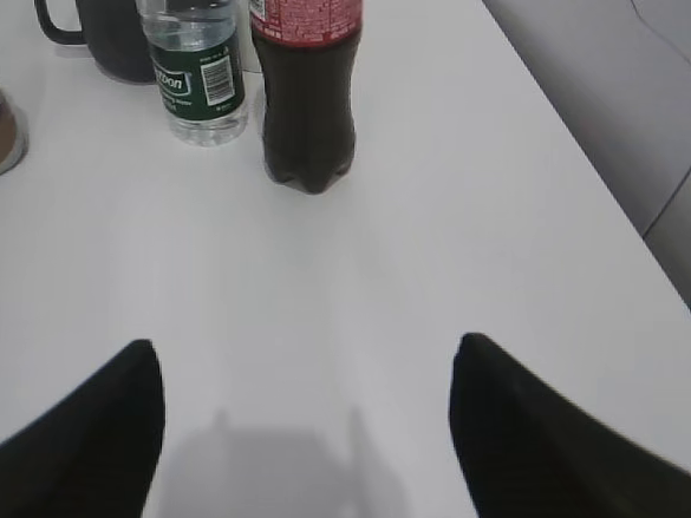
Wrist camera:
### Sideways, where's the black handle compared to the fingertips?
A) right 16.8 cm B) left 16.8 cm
B

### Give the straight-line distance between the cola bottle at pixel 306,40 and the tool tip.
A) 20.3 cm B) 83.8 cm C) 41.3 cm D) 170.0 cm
A

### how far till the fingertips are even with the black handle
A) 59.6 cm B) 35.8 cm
B

